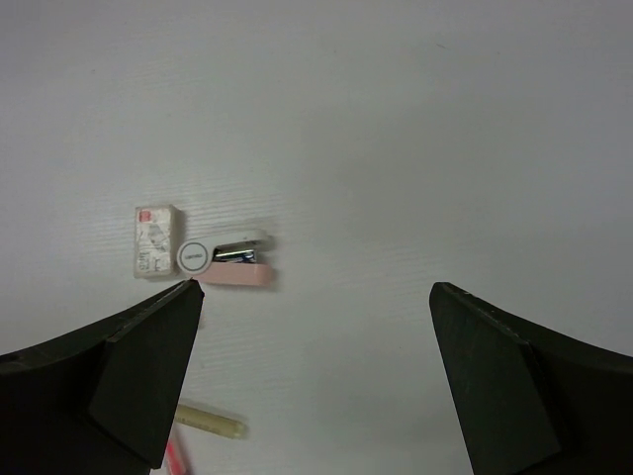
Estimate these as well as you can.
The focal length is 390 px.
Is the pink stapler at x=223, y=259 on the gripper's right or left side?
1) left
2) right
1
Along the gripper's pointing direction, would the pink stapler at x=223, y=259 lie beyond a 6.6 in advance?
1) No
2) Yes
1
